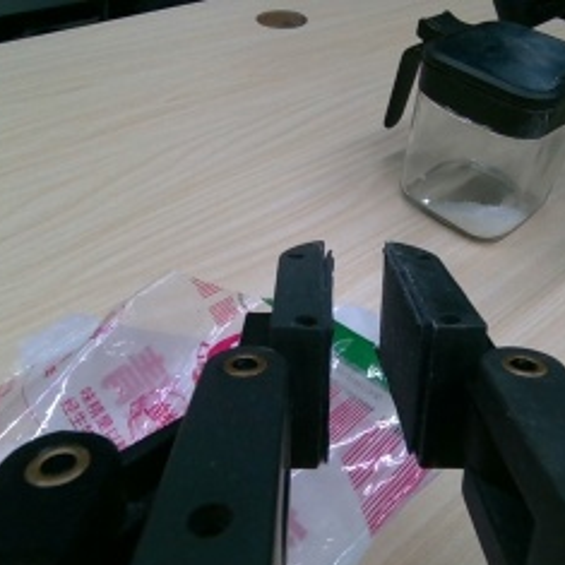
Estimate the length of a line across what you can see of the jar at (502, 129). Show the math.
Actual size ≈ 10.8 cm
Edges: (396, 78), (563, 159)
Size in the image = √((563 - 396)² + (159 - 78)²) = 186 px
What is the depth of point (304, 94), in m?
0.402
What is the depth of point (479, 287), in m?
0.268
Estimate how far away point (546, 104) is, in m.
0.228
